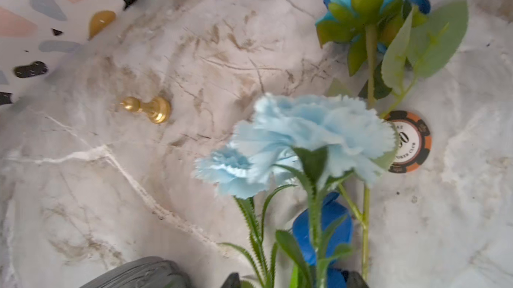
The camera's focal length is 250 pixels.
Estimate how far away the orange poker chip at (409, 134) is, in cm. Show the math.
Physical size ≈ 3.8 cm
Opposite edges: (409, 111), (411, 171)
Apparent size = √((411 - 409)² + (171 - 111)²) = 60 px
Depth = focal length · physical size / apparent size = 250 · 3.8 / 60 = 15.8 cm
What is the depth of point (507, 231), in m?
0.15
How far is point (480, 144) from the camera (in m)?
0.15
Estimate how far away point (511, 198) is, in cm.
14.7
